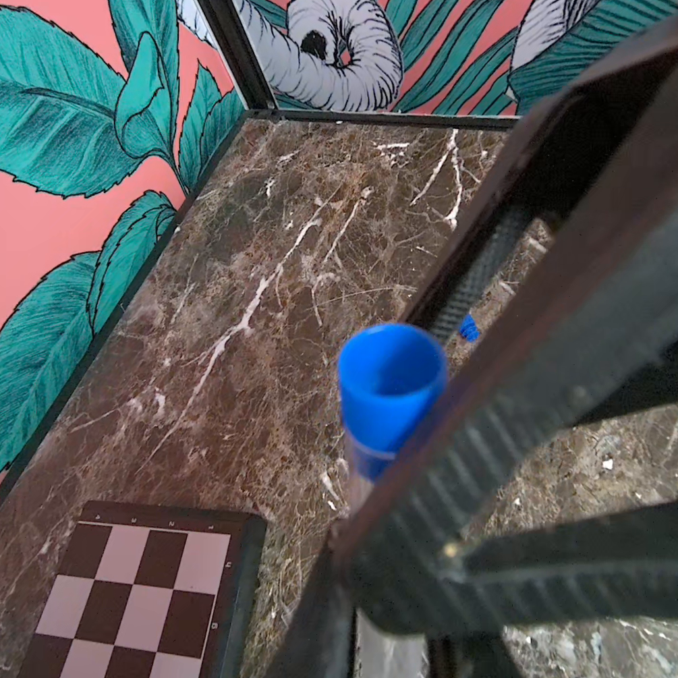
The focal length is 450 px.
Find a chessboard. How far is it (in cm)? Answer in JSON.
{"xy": [145, 618], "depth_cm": 30.1}
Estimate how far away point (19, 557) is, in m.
0.369
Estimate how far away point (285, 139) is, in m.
0.598
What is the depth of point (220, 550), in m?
0.313
